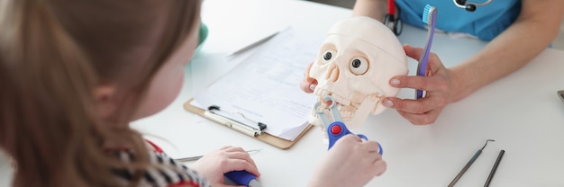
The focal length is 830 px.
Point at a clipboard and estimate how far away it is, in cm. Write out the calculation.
Position in the image: (258, 137)
Opposite edges: (184, 108), (295, 143)
Apparent span = √((295 - 184)² + (143 - 108)²) = 116 px
Physical span ≈ 21.1 cm
Distance from the camera = focal length × physical span / apparent span = 830 × 21.1 / 116 = 151.0 cm
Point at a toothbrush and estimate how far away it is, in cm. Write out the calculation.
Position in the image: (427, 49)
Opposite edges: (418, 98), (432, 6)
Apparent span = √((432 - 418)² + (98 - 6)²) = 93 px
Physical span ≈ 15.8 cm
Distance from the camera = focal length × physical span / apparent span = 830 × 15.8 / 93 = 141.0 cm
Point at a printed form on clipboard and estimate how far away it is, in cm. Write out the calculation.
Position in the image: (267, 87)
Opposite edges: (215, 120), (322, 40)
Apparent span = √((322 - 215)² + (120 - 40)²) = 134 px
Physical span ≈ 26.6 cm
Distance from the camera = focal length × physical span / apparent span = 830 × 26.6 / 134 = 164.8 cm
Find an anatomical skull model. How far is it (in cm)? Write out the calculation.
Position in the image: (358, 68)
Opposite edges: (322, 126), (376, 20)
Apparent span = √((376 - 322)² + (126 - 20)²) = 119 px
Physical span ≈ 20.6 cm
Distance from the camera = focal length × physical span / apparent span = 830 × 20.6 / 119 = 143.7 cm
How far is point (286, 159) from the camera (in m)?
1.47
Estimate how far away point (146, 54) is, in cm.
109.4
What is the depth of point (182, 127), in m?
1.57
